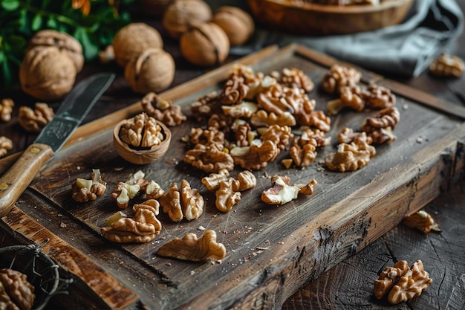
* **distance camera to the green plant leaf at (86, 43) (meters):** 0.71
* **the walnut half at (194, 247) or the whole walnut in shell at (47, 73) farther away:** whole walnut in shell
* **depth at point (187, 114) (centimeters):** 62
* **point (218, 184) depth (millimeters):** 548
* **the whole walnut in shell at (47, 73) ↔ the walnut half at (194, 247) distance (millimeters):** 205
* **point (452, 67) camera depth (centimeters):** 74
